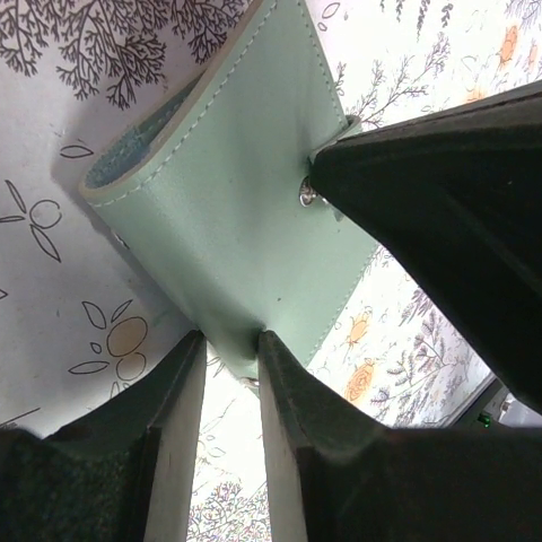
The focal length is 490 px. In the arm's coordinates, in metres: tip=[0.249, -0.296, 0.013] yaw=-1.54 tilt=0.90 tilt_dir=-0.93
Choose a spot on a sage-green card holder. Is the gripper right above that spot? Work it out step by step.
Sage-green card holder: pixel (254, 259)
Spot straight below the gripper: (231, 337)
Error right in the image ≈ 0.002 m
Error up in the image ≈ 0.027 m
Image right, in the arm's axes = (cos(yaw), sin(yaw)) = (cos(-1.54), sin(-1.54)) = (0.031, -1.000)
Image up, in the arm's axes = (-sin(yaw), cos(yaw)) = (1.000, 0.031)
Move = error right * image right + error up * image up = 0.002 * (0.031, -1.000) + 0.027 * (1.000, 0.031) = (0.027, -0.001) m
New position = tip + move = (0.249, -0.296) + (0.027, -0.001) = (0.276, -0.297) m
Distance to move = sqrt(0.027^2 + (-0.001)^2) = 0.027 m
Lined up (within 0.02 m)? 0.027 >= 0.02, so no
